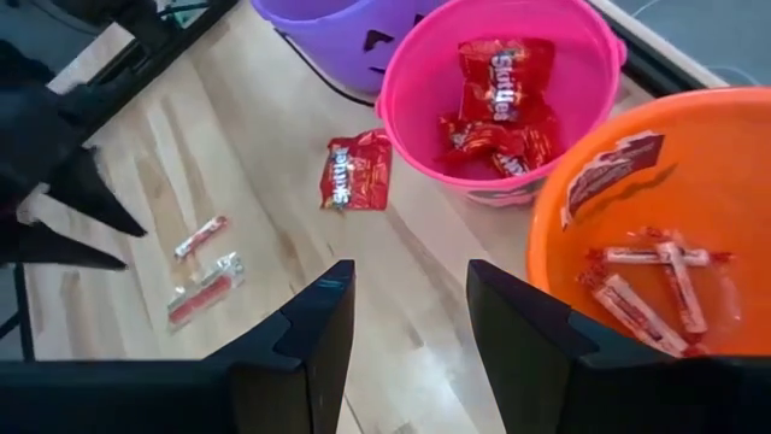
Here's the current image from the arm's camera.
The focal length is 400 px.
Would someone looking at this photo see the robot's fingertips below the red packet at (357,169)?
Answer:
Yes.
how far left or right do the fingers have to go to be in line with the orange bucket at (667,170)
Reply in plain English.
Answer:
Approximately 16.0 centimeters right.
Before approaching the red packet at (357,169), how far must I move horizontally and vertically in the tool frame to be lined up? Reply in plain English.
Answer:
The alignment correction needed for the red packet at (357,169) in gripper coordinates is 3.8 centimeters left and 3.9 centimeters down.
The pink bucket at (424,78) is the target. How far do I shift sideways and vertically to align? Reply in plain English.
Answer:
2.1 centimeters right and 4.7 centimeters up, roughly.
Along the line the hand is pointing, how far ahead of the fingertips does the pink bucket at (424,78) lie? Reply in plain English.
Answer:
23.1 centimeters forward.
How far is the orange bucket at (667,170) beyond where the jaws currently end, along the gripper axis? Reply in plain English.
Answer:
That'd be 13.4 centimeters.
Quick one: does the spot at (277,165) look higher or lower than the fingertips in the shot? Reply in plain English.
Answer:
The spot at (277,165) is higher in the shot.
